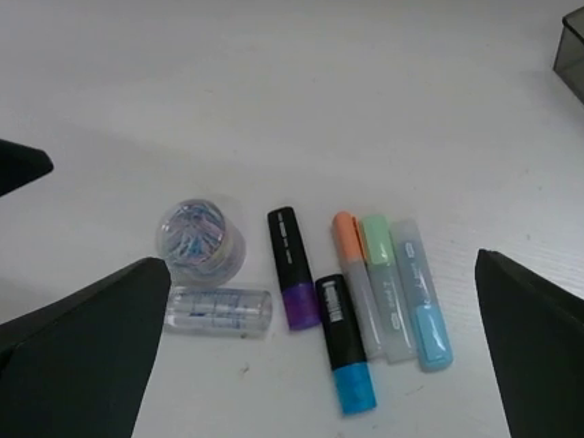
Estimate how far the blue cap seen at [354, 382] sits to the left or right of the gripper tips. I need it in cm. right 1.6 cm
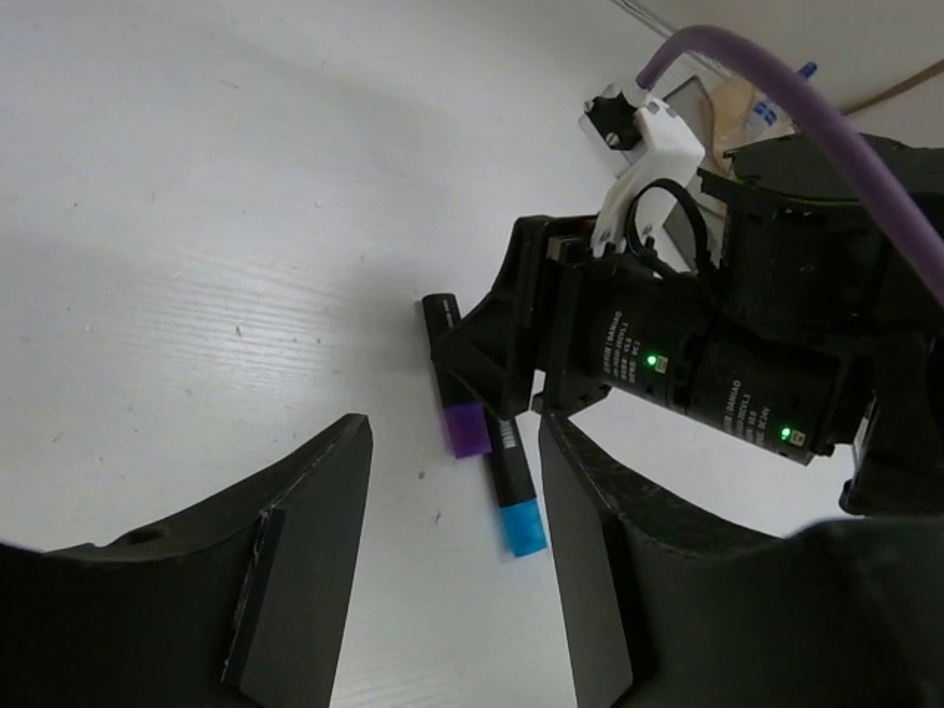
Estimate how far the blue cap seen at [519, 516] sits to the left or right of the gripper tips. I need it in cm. right 3.3 cm
